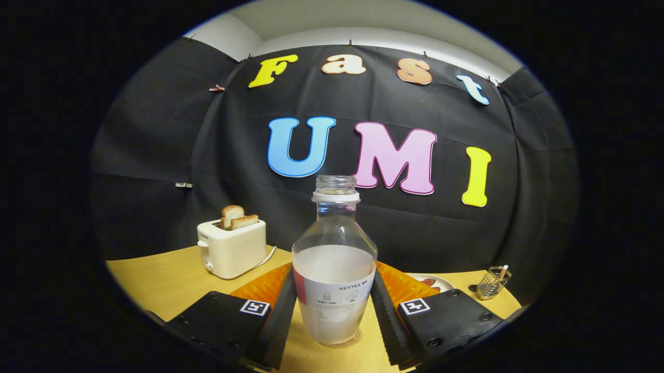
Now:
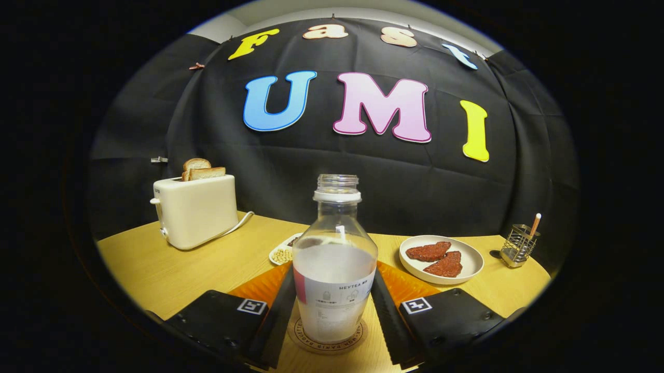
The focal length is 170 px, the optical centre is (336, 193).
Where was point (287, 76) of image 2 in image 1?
[308, 121]
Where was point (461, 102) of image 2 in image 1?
[467, 149]
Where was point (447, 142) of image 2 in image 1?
[448, 192]
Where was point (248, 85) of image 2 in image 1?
[270, 124]
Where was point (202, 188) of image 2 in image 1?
[241, 235]
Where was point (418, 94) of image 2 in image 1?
[427, 146]
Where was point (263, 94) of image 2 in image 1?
[285, 137]
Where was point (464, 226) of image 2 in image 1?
[456, 263]
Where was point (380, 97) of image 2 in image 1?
[392, 151]
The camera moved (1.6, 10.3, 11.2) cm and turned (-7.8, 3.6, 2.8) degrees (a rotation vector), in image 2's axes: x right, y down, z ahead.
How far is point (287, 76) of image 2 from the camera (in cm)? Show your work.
In image 1: (308, 121)
Lens distortion: too large to triangulate
Estimated depth ≈ 51.9 cm
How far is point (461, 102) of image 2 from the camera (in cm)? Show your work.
In image 1: (467, 149)
Lens distortion: too large to triangulate
Estimated depth ≈ 44.7 cm
